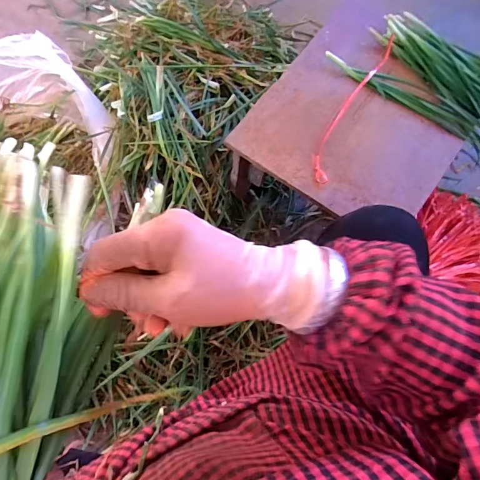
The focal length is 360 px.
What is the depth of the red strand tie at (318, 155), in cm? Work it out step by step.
Endpoints: (391, 36), (317, 184)
Physical span ≈ 28.4 cm
Apparent span = √((391 − 317)² + (184 − 36)²) = 165 px
Distance = focal length × physical span ÷ apparent span = 360 × 28.4 ÷ 165 = 62.0 cm
